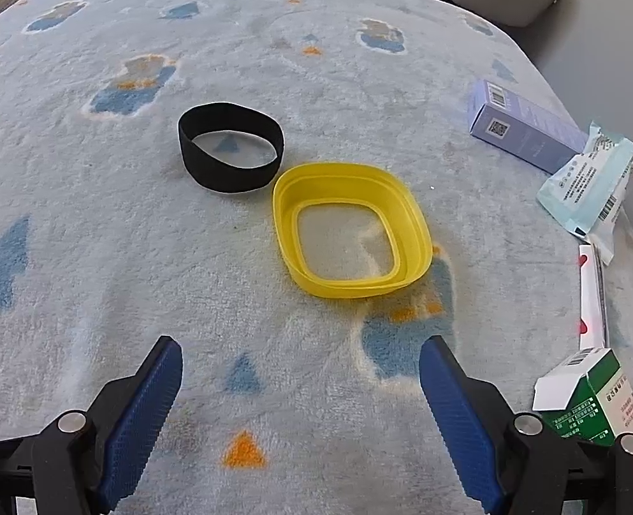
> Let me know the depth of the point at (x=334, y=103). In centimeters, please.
25.9
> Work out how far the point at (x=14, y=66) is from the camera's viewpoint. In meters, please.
0.232
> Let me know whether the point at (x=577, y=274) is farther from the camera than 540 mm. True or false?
False
